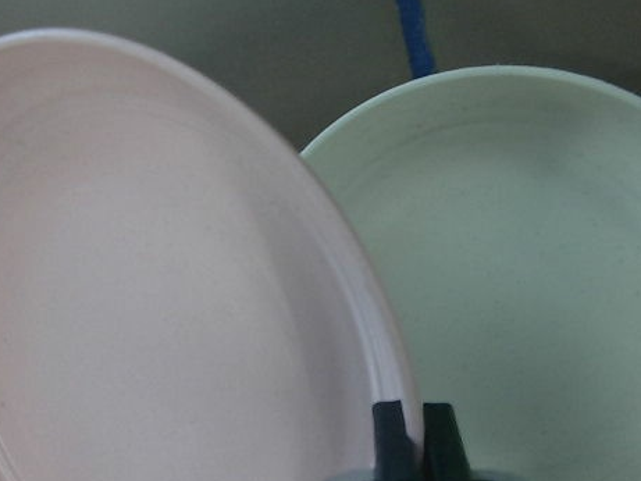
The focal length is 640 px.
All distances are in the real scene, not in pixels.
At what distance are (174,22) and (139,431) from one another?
0.553 ft

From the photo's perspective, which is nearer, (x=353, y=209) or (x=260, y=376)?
(x=260, y=376)

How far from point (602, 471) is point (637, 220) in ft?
0.33

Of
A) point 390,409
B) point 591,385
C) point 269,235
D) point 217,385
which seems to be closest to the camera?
point 390,409

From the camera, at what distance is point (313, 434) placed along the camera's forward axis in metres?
0.20

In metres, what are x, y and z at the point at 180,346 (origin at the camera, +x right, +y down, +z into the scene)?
(-0.046, 0.035, 0.219)

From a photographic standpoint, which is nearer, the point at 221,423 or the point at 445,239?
the point at 221,423

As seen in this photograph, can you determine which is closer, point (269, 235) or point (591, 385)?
point (269, 235)

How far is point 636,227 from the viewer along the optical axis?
227 millimetres

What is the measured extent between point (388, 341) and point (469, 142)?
10.1cm

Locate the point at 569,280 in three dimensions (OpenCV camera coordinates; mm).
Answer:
(95, 15, 241)

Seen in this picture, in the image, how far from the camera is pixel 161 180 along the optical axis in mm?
207

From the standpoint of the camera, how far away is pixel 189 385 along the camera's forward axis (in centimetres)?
22.0

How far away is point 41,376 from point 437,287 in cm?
15.1

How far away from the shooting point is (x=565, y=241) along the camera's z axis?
239 millimetres

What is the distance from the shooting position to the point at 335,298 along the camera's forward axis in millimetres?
185

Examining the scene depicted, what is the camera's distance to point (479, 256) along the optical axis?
25.1cm

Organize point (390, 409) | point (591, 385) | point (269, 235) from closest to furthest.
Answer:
point (390, 409), point (269, 235), point (591, 385)

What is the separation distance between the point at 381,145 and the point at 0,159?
0.13m

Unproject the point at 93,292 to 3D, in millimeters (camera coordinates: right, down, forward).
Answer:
(-77, 18, 227)

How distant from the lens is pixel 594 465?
0.825 ft

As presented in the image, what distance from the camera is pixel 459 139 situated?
23.8 cm

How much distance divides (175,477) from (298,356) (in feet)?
0.23
